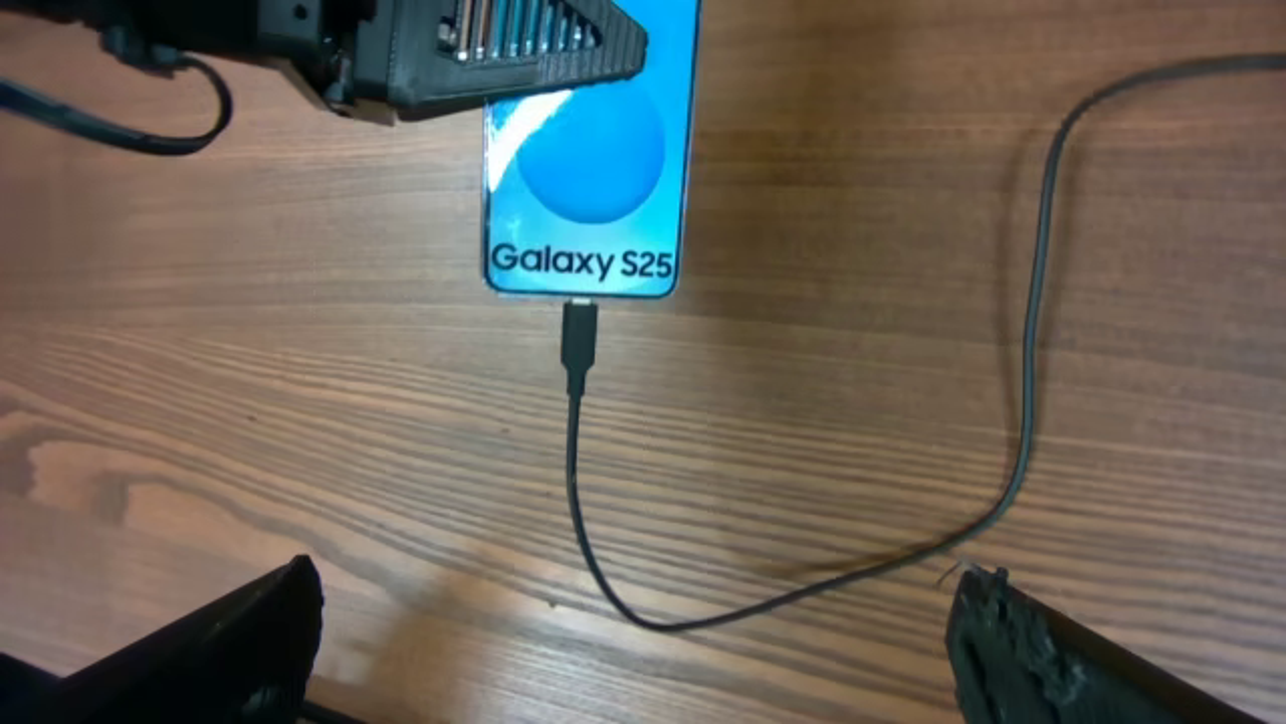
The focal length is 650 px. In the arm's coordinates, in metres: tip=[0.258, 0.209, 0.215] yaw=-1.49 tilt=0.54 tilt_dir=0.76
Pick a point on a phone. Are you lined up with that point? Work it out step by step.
Phone: at (587, 143)
Where the gripper would land: (806, 427)
Offset right in the picture ≈ -0.058 m
Offset up in the picture ≈ 0.103 m
Picture right, in the arm's axes = (cos(yaw), sin(yaw)) = (cos(-1.49), sin(-1.49)) = (0.081, -0.997)
Picture up, in the arm's axes = (-sin(yaw), cos(yaw)) = (0.997, 0.081)
Move = offset right × picture right + offset up × picture up = -0.058 × (0.081, -0.997) + 0.103 × (0.997, 0.081) = (0.098, 0.066) m
Goal = tip + move = (0.258, 0.209) + (0.098, 0.066) = (0.356, 0.275) m
Length of the move = √(0.098² + 0.066²) = 0.118 m
Lined up (within 0.02 m)? 0.118 ≥ 0.02, so no
